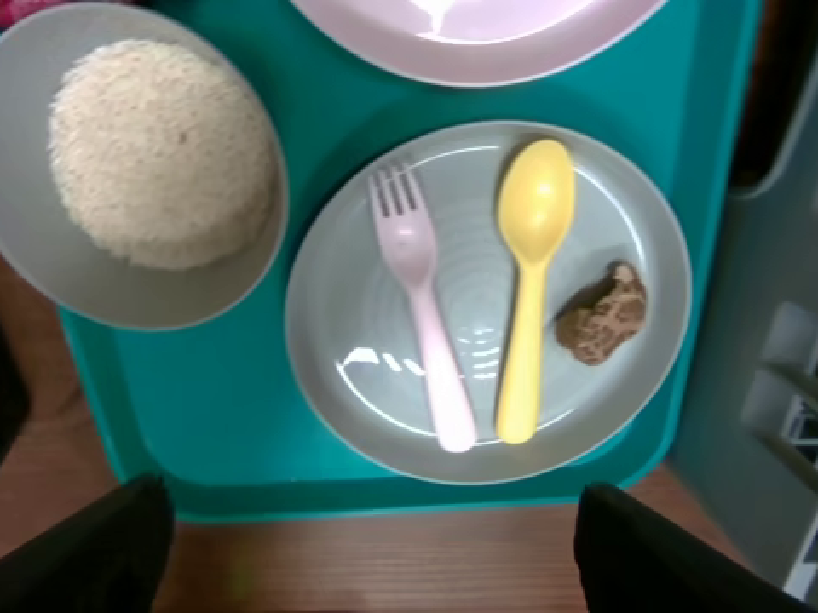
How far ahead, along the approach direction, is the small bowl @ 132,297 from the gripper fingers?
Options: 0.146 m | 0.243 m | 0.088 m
0.146 m
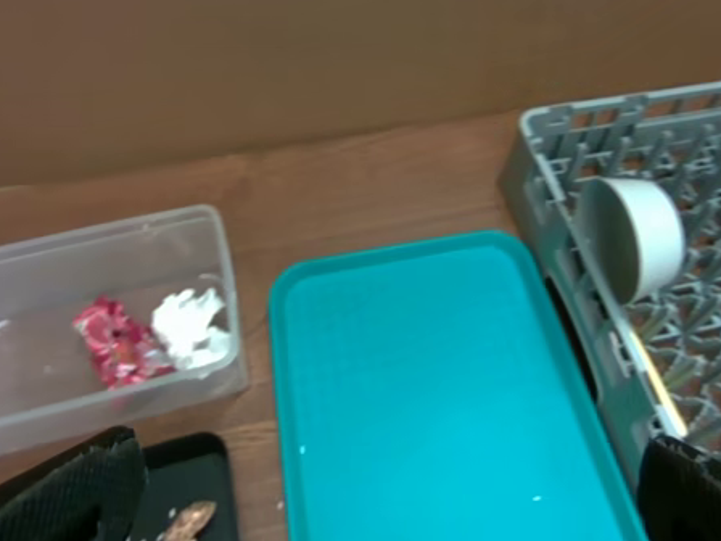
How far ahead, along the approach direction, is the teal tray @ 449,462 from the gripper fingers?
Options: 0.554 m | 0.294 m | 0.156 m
0.294 m
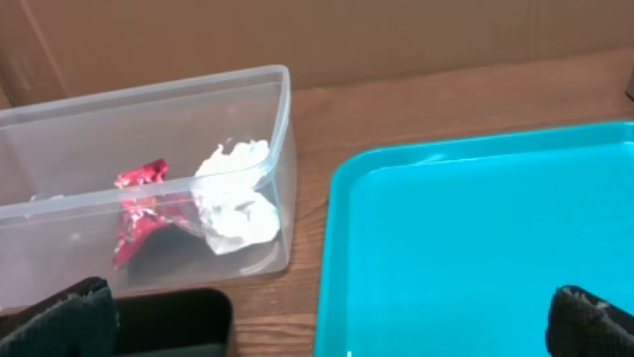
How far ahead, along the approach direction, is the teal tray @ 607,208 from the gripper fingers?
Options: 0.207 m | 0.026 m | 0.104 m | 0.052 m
0.207 m
